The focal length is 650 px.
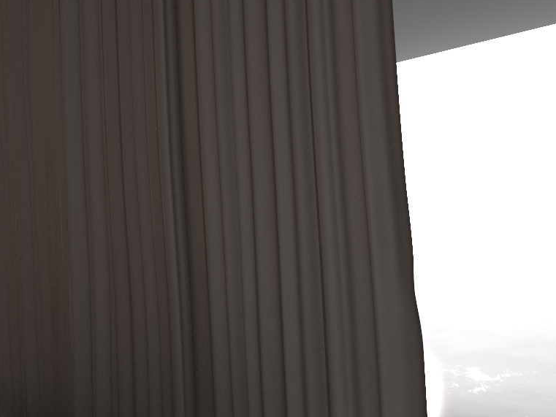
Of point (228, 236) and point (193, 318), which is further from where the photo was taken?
point (193, 318)

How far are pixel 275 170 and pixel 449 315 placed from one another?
425 centimetres

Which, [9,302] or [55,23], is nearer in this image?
[55,23]

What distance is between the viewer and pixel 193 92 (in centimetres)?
149

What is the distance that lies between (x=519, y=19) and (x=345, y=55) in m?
6.99

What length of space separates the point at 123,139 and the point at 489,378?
2317 mm

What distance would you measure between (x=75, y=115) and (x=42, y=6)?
0.40m

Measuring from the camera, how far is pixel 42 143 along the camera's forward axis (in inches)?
79.4

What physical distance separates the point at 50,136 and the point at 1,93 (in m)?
0.40

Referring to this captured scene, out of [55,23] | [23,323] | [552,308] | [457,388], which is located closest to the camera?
[55,23]

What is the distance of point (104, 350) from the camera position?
1.78 m

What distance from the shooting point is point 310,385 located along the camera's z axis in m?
1.23

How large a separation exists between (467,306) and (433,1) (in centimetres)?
313

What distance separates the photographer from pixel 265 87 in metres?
1.31

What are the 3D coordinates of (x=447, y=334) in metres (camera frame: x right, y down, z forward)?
(1.16, 0.86, 4.41)

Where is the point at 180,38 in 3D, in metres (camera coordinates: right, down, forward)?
(-0.23, -0.40, 1.52)

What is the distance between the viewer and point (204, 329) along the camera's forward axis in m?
1.48

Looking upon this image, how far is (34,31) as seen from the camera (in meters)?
2.03

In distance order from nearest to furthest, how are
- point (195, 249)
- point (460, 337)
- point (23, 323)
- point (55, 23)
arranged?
point (195, 249) < point (55, 23) < point (23, 323) < point (460, 337)

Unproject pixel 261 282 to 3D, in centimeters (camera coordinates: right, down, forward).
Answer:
(-3, 15, 131)

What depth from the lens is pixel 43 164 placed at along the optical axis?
2.02 metres

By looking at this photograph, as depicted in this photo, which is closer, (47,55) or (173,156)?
(173,156)

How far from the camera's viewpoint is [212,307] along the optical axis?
4.68ft
